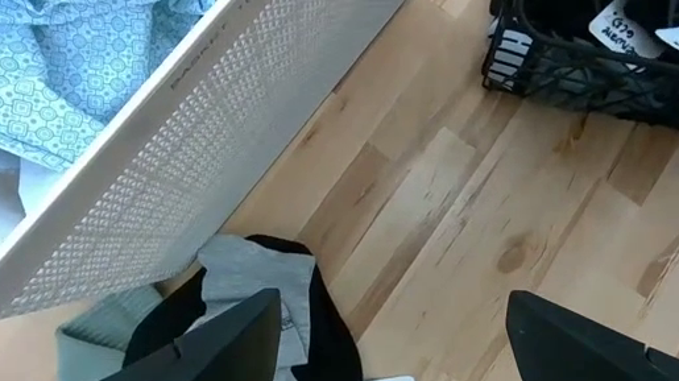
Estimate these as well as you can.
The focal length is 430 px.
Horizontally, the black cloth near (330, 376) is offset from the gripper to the left.
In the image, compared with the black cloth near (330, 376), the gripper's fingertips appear higher.
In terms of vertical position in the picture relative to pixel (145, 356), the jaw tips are further up.
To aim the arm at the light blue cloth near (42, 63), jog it 17.5 centimeters to the left and 6.7 centimeters up.
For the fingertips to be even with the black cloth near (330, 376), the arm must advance 16.9 centimeters.
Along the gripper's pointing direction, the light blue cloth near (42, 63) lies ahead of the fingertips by 14.3 centimeters.
